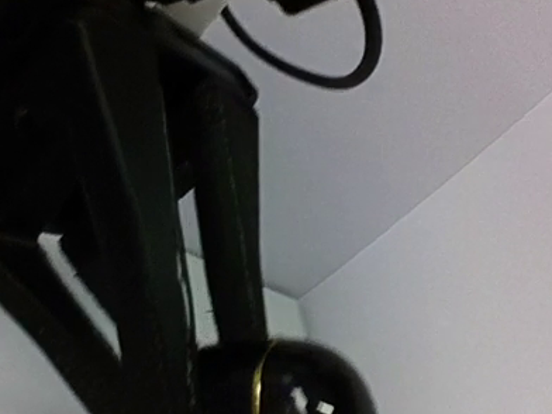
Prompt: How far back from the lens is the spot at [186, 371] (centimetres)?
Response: 7.2

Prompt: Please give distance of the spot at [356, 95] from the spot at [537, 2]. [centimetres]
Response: 26.3

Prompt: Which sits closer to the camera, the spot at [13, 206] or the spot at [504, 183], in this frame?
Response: spot at [13, 206]

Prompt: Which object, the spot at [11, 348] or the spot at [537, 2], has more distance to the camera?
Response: spot at [537, 2]

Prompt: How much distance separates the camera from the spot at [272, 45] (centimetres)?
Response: 49.9

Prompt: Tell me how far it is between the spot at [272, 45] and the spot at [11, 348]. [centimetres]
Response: 39.7

